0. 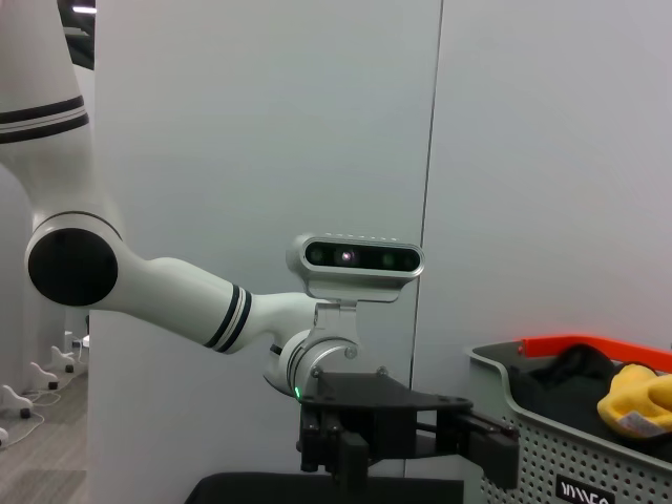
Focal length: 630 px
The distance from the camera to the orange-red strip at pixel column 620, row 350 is 0.785 m.
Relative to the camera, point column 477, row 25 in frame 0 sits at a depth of 0.781 m.
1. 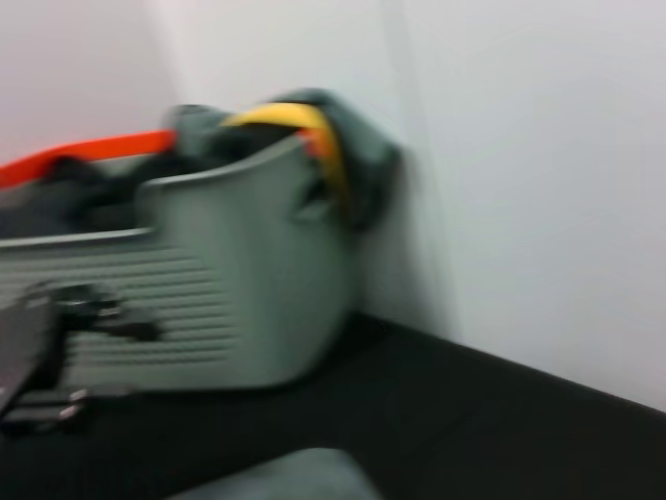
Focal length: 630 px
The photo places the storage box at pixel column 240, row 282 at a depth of 0.487 m.
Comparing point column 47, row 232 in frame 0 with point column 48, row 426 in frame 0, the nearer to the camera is point column 47, row 232 in frame 0.
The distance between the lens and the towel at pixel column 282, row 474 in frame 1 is 0.420 m.
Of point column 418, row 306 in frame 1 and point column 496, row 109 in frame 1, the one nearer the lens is point column 496, row 109 in frame 1.
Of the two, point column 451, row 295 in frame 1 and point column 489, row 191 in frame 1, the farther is point column 451, row 295 in frame 1.
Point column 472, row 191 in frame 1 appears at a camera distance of 0.529 m.
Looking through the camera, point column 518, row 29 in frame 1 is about 0.444 m away.
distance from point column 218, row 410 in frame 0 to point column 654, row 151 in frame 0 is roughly 0.631 m
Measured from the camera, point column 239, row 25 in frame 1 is 0.677 m away.
